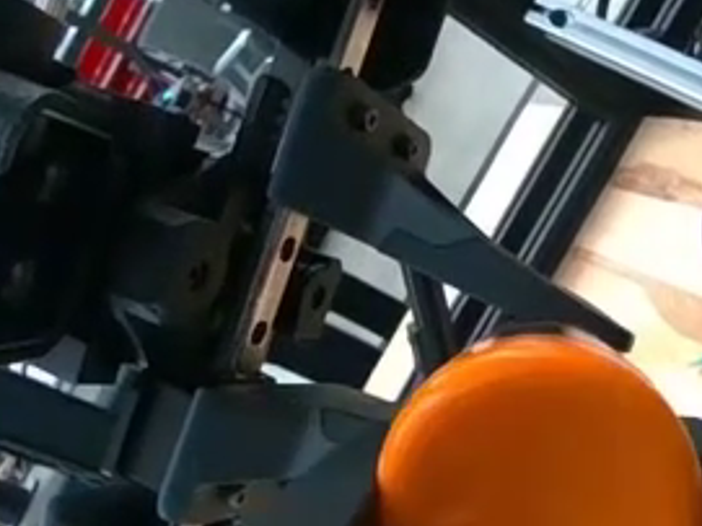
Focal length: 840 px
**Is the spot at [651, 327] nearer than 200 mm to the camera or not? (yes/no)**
no

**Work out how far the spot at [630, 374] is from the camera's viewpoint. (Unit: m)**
0.079 m

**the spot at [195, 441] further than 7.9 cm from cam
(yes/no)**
yes

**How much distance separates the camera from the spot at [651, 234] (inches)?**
18.5 in

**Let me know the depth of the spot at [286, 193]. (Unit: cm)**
16.6 cm

